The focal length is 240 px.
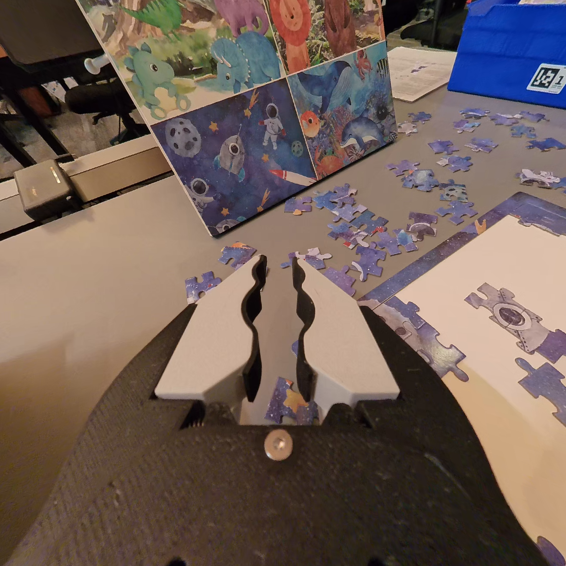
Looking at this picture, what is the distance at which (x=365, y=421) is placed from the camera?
0.062m

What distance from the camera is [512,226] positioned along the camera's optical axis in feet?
0.757

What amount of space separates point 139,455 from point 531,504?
19.0cm

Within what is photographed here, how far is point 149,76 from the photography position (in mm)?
199

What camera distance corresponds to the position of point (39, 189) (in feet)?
1.050

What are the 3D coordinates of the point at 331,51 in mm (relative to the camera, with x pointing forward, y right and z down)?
(265, 54, -258)

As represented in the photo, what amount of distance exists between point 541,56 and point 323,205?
392 mm

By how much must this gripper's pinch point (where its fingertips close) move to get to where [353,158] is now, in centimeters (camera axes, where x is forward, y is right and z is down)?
(16.3, 9.4, -15.2)

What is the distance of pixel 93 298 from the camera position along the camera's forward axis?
230 mm

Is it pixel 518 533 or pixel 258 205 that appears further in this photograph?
pixel 258 205

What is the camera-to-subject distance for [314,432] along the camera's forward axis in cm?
5.2

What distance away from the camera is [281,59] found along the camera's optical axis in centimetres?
24.4

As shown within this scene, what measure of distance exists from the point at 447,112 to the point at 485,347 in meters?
0.402

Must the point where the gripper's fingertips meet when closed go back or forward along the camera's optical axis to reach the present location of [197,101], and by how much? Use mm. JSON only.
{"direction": "forward", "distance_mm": 66}

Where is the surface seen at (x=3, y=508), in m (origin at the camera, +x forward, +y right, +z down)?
(0.142, -0.167, 0.135)

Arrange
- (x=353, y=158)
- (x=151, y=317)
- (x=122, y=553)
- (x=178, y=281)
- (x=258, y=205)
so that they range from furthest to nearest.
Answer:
(x=353, y=158), (x=258, y=205), (x=178, y=281), (x=151, y=317), (x=122, y=553)

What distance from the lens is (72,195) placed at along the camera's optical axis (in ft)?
1.038

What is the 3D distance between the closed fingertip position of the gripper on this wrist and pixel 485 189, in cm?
27.2

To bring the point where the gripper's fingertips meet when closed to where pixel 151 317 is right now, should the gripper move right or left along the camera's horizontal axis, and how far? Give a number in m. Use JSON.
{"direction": "left", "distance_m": 0.117}

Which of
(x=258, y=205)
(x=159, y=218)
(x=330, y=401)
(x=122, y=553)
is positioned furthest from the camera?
(x=159, y=218)

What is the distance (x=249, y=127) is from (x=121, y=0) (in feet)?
0.400

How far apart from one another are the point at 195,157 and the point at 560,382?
330 mm

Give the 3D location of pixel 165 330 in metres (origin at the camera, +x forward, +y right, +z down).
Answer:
(0.083, -0.041, 0.017)

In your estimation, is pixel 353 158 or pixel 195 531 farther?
pixel 353 158

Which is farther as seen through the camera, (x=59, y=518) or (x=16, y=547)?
(x=16, y=547)

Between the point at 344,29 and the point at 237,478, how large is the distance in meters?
0.397

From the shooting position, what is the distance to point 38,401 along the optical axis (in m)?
0.177
